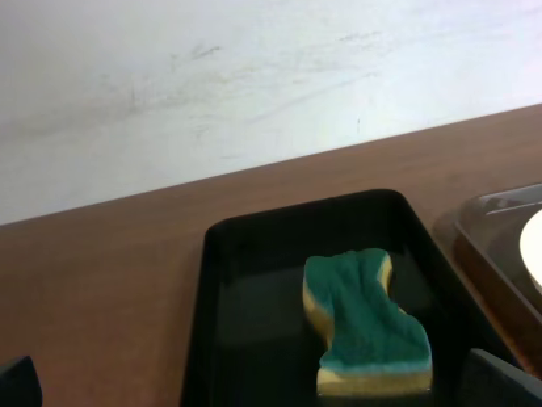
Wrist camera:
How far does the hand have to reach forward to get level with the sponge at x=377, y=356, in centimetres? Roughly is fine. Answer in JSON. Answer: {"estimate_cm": 13}
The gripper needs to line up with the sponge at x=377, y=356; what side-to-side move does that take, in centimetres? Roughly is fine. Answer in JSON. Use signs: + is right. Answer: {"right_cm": 8}
